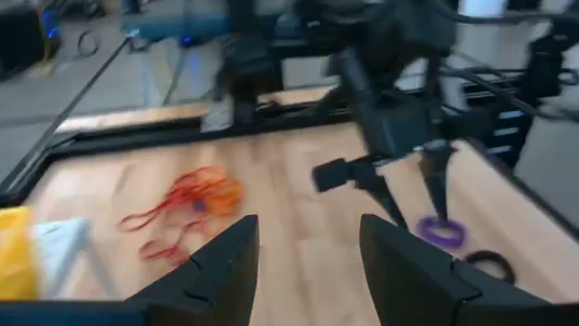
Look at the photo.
The distance between the lens and pixel (84, 287) is 15.4 inches.
The depth of pixel (525, 263) is 15.3 inches.
The z-distance from the camera to pixel (182, 191) is 20.0 inches.
